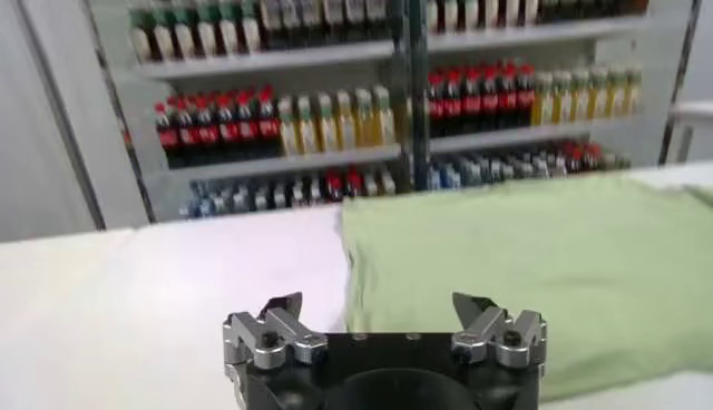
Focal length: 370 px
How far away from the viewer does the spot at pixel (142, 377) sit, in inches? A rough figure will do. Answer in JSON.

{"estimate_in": 14}

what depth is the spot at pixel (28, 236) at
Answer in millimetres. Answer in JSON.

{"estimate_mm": 1987}

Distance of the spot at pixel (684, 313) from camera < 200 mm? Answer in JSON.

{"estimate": false}

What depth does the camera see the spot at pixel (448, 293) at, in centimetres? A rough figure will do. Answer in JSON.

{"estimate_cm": 42}

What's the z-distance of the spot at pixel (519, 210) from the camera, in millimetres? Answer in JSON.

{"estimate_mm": 603}

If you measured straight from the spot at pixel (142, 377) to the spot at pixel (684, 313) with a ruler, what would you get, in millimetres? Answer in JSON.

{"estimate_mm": 529}

